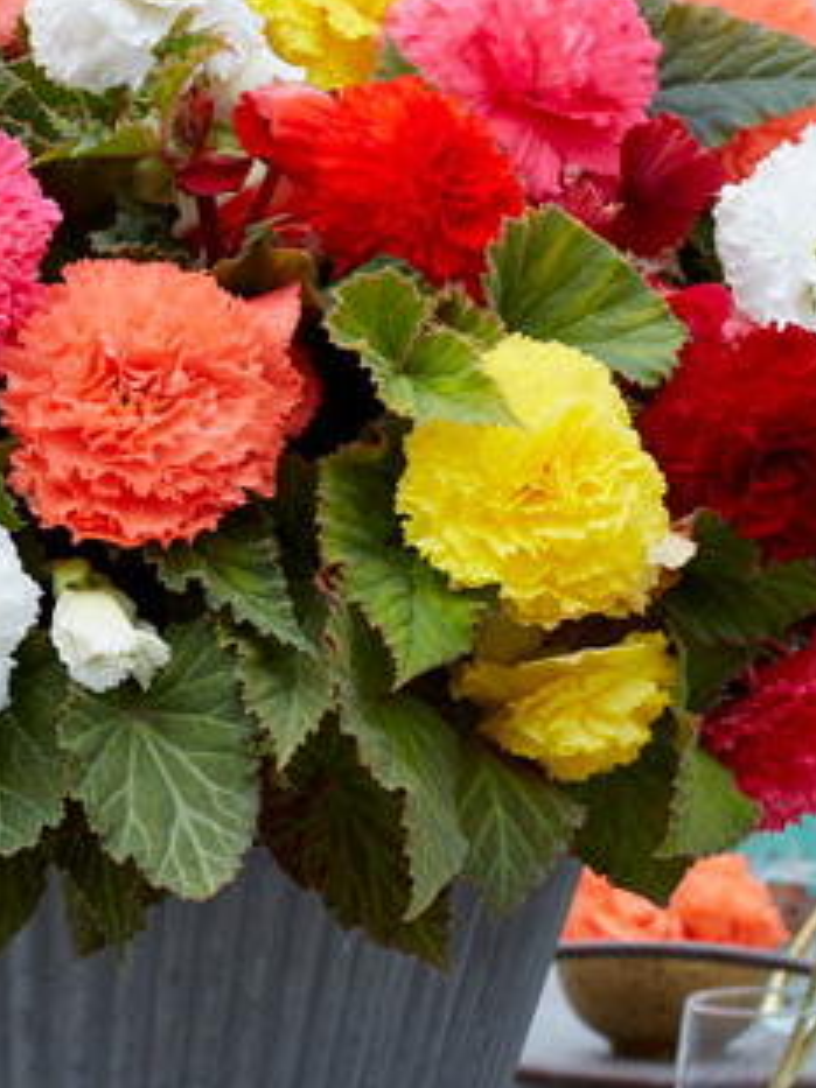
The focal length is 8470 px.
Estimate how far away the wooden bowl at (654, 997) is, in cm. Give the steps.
Opposite edges: (559, 976), (770, 976)
Physical size ≈ 7.1 cm
Size in pixels = 770 − 559 = 211 px
Distance = focal length × physical size ÷ size in pixels = 8470 × 7.1 ÷ 211 = 285.0 cm
